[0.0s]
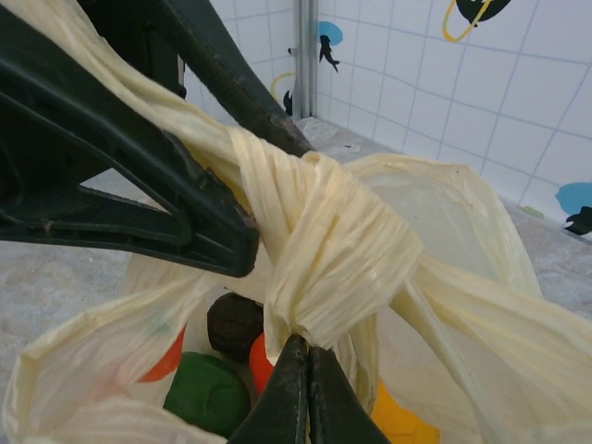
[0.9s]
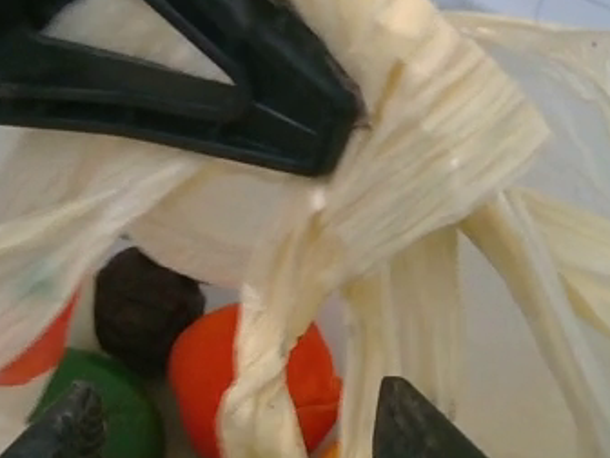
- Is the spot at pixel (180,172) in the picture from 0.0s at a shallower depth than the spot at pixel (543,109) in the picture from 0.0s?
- Yes
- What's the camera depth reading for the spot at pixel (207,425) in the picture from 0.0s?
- About 9.5 inches
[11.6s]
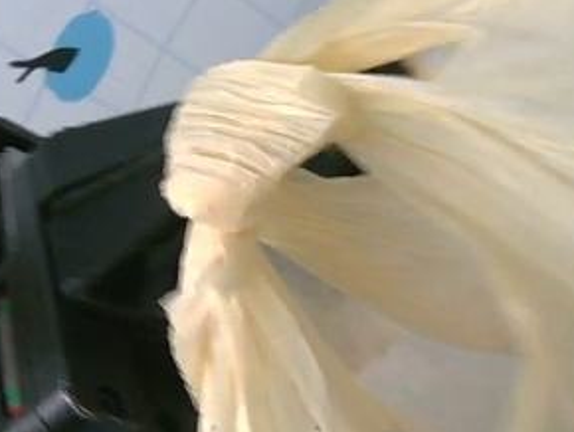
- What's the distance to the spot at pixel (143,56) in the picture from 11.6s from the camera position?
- About 28.6 inches
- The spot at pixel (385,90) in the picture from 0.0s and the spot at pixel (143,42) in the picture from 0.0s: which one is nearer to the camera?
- The spot at pixel (143,42) in the picture from 0.0s
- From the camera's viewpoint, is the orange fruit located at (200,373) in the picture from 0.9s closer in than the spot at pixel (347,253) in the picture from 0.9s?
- No
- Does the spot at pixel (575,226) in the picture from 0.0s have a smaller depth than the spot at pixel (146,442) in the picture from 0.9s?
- No
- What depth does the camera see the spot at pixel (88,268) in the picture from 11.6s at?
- About 6.1 inches
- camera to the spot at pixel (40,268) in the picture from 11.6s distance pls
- About 6.3 inches
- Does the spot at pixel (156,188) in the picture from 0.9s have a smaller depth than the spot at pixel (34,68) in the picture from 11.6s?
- Yes
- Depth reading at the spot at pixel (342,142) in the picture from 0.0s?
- About 27.1 inches
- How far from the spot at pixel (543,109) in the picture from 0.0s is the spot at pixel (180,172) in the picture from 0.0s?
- About 21.6 inches
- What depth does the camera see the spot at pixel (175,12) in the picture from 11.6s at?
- About 29.1 inches
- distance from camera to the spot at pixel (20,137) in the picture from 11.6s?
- About 8.0 inches
